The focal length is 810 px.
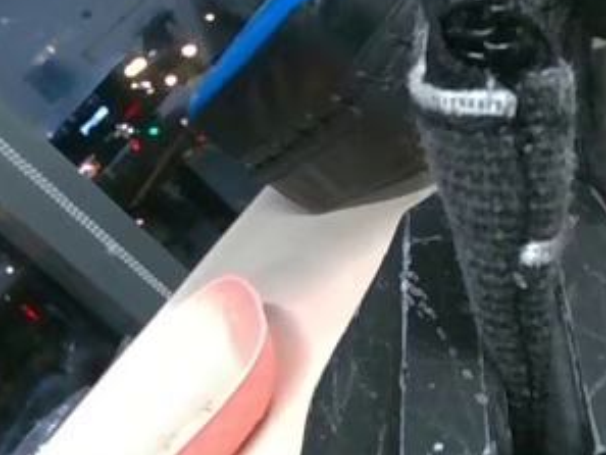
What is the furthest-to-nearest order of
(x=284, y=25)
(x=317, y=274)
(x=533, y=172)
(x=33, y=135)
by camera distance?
(x=33, y=135) > (x=317, y=274) > (x=284, y=25) > (x=533, y=172)

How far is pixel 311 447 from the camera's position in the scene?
65 millimetres

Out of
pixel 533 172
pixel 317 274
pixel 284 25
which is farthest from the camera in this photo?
pixel 317 274

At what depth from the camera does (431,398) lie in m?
0.062

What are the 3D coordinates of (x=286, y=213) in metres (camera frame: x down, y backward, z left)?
(-0.010, -0.566, 0.010)

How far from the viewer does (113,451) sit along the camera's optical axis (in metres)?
0.425

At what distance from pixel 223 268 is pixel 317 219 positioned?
92 millimetres

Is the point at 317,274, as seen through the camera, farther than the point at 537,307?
Yes

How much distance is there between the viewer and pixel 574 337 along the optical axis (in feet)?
0.207

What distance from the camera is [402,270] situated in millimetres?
74

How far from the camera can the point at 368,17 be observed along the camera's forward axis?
1.226 feet

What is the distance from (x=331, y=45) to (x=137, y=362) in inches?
7.69

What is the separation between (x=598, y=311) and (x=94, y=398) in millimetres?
405

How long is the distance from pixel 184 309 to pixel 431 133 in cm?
39.8

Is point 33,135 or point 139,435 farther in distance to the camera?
point 33,135

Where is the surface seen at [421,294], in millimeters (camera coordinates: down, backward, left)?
(6, -71, -11)

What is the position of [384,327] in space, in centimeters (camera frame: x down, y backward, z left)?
(0.9, -7.0, -0.7)

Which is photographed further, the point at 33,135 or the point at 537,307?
the point at 33,135

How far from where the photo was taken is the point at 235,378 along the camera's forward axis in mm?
417

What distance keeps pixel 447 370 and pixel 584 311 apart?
1.3cm

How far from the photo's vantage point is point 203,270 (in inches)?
23.42

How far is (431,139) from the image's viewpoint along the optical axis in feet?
0.196

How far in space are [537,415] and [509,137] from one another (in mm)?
23
